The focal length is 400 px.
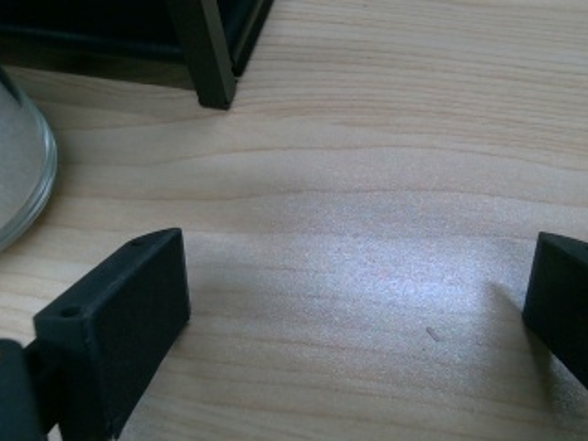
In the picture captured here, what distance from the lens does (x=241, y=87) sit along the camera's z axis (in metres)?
0.10

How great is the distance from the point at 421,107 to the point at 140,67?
6.8 centimetres

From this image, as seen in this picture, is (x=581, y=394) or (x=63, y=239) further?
(x=63, y=239)

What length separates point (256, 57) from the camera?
98 mm

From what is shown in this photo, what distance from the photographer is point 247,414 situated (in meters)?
0.07

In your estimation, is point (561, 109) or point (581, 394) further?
point (561, 109)

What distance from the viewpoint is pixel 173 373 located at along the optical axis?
0.226 feet

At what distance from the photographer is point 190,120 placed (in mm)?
92

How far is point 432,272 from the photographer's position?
7.1 centimetres

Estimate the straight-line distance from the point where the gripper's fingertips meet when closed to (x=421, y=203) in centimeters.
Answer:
3.6

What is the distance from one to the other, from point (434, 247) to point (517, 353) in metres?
0.02

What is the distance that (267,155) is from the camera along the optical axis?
86 mm

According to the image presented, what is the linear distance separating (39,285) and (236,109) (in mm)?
53

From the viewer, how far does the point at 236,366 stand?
0.224ft

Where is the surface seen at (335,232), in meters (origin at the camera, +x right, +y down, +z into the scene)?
(0.008, 0.002, 0.077)

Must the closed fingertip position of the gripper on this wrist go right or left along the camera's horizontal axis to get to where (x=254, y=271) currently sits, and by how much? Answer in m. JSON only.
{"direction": "left", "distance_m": 0.024}

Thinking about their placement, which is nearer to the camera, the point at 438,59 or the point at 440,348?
the point at 440,348

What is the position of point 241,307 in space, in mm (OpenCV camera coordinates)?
(-9, 16, 72)

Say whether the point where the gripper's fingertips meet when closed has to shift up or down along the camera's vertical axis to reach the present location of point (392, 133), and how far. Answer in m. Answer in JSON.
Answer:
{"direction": "up", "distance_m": 0.025}

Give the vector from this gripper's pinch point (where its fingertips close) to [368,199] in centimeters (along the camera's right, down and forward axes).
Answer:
(-0.2, -1.1, -3.2)

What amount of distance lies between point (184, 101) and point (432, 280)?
0.221ft

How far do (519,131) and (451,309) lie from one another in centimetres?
4.3

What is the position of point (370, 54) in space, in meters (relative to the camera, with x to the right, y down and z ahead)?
(0.019, -0.040, 0.096)

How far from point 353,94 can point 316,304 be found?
49 millimetres

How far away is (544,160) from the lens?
7.9 cm
